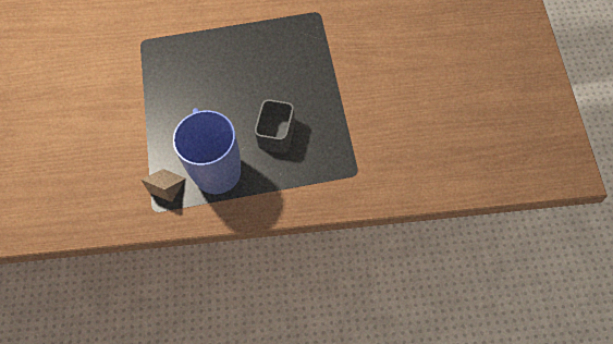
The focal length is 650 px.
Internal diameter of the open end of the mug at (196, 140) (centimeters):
8.3 cm
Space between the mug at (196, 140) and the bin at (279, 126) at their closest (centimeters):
3.5 cm
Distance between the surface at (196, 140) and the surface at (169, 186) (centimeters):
8.0 cm
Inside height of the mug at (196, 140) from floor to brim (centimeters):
11.2 cm
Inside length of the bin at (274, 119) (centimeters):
6.1 cm
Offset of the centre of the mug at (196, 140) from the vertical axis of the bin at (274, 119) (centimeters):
11.4 cm
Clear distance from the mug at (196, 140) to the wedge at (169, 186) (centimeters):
1.2 cm
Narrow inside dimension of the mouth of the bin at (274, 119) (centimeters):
4.6 cm
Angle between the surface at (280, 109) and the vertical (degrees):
0 deg
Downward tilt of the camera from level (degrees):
64 deg
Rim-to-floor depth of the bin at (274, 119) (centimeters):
4.3 cm
